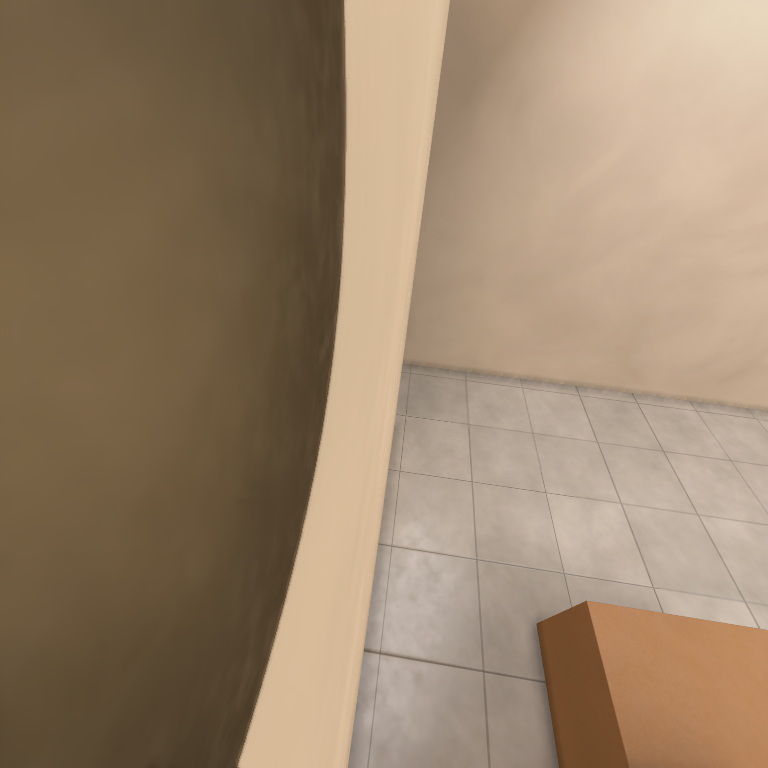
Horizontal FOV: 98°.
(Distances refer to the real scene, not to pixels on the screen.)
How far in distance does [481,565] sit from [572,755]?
0.455m

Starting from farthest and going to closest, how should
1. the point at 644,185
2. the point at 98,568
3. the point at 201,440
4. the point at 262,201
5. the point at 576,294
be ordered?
the point at 576,294 → the point at 644,185 → the point at 262,201 → the point at 201,440 → the point at 98,568

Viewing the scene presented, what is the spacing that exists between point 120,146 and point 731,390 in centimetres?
244.6

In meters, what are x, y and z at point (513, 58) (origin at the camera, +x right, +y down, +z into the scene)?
(0.376, -0.946, 0.959)

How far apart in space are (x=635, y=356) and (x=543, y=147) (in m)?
1.093

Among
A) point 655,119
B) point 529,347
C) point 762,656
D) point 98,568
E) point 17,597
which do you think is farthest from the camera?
point 529,347

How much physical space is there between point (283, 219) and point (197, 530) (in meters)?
0.219

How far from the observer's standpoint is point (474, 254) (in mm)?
1372

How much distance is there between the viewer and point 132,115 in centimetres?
11.4

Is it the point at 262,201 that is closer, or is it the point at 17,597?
the point at 17,597

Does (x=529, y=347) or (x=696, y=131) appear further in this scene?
(x=529, y=347)

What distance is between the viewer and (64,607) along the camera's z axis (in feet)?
0.372

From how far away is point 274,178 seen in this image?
0.740 feet

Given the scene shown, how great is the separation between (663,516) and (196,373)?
1.741m

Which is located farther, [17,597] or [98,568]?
[98,568]

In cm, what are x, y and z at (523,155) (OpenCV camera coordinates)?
(47.2, -77.3, 111.6)

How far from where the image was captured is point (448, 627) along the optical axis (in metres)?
1.018

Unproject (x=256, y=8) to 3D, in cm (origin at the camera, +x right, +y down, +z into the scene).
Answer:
(-6.9, -20.3, 17.8)

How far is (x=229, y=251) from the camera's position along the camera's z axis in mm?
184

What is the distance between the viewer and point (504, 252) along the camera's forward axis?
1350 millimetres

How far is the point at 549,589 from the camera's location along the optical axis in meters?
1.106

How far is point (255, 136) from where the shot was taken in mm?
195

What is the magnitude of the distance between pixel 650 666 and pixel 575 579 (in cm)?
41.4
